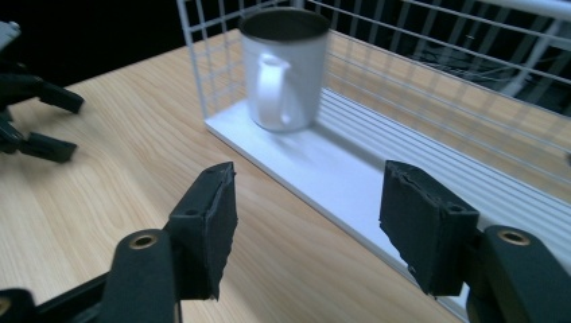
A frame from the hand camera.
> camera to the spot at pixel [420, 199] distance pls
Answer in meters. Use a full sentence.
Relative to the camera, the spot at pixel [420, 199] sits at a depth of 0.079 m.
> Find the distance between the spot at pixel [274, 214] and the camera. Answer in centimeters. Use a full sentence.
In this image, the depth of the spot at pixel [274, 214] is roughly 26.4 cm.
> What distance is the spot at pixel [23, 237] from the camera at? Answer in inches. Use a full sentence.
In this image, the depth of the spot at pixel [23, 237] is roughly 9.5 in.
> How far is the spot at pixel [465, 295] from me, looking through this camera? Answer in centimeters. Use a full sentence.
The range from the camera to the spot at pixel [465, 295] is 21.1 cm.
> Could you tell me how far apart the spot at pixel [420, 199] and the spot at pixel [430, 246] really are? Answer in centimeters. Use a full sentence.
Going straight from the spot at pixel [420, 199] to the spot at pixel [430, 246] covers 1.2 cm.
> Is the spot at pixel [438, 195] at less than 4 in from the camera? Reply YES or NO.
YES
